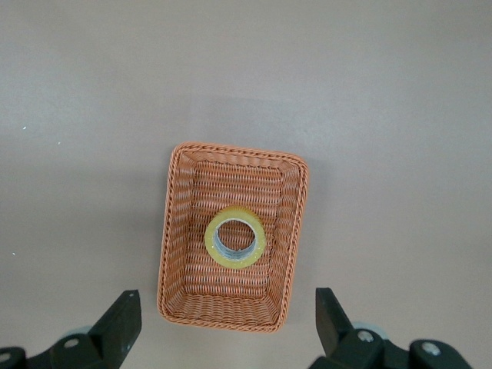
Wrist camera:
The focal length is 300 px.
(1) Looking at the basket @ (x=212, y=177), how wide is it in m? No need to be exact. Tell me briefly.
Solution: The basket @ (x=212, y=177) is approximately 0.24 meters in width.
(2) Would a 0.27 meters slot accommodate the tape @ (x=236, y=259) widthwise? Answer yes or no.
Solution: Yes.
